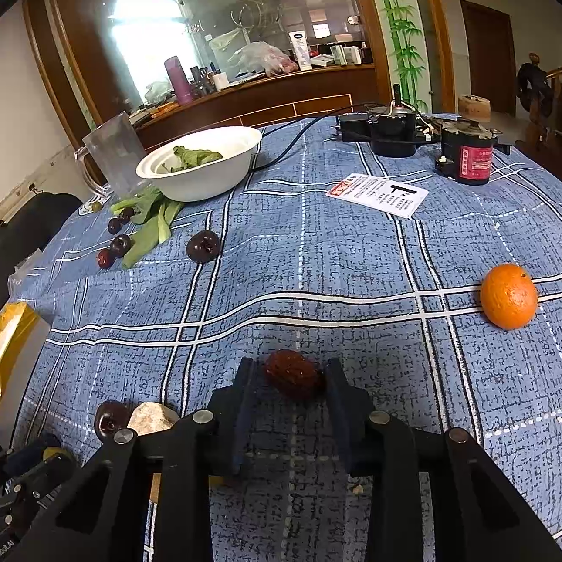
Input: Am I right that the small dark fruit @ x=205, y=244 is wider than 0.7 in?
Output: yes
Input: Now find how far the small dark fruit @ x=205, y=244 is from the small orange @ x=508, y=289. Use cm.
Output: around 20.5 cm
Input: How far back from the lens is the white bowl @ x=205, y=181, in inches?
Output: around 9.7 in
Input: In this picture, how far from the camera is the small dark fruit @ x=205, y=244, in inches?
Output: around 7.9 in
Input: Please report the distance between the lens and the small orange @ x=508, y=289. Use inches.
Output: around 4.0 in
